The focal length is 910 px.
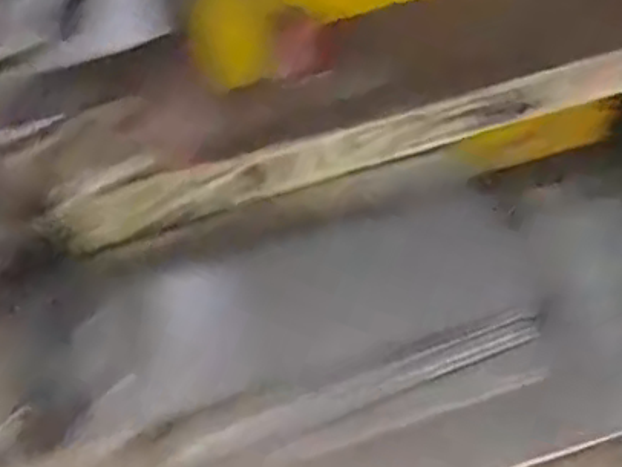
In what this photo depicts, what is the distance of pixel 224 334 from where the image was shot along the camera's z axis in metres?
0.58

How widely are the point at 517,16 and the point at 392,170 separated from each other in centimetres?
16.4

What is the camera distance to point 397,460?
2.179 ft

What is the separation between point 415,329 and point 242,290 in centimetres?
11.4

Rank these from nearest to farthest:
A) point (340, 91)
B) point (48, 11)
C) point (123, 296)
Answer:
point (123, 296), point (340, 91), point (48, 11)

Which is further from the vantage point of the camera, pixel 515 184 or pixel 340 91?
pixel 515 184

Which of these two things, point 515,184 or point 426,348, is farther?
point 515,184

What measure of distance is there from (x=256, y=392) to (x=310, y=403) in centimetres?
4.2

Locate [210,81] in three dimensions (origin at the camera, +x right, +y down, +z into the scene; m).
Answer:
(-0.068, -0.103, 0.621)

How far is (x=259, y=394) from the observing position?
0.58 metres

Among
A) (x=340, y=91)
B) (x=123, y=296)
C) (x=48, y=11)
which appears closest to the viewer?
(x=123, y=296)

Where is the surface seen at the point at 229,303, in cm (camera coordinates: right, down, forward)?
(-5.1, 4.4, 58.2)

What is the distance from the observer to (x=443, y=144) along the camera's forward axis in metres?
0.65

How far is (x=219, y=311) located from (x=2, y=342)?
138 mm

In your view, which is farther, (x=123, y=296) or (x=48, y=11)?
(x=48, y=11)

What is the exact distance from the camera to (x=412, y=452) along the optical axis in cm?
66.3

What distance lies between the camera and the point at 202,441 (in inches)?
23.22

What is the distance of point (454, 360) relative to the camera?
610mm

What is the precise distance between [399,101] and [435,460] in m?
0.26

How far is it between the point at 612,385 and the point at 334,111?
282mm

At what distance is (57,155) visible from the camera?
1.993 feet

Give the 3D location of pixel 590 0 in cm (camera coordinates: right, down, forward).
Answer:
(21.5, -17.9, 67.9)

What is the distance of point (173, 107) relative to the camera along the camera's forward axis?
2.018 ft
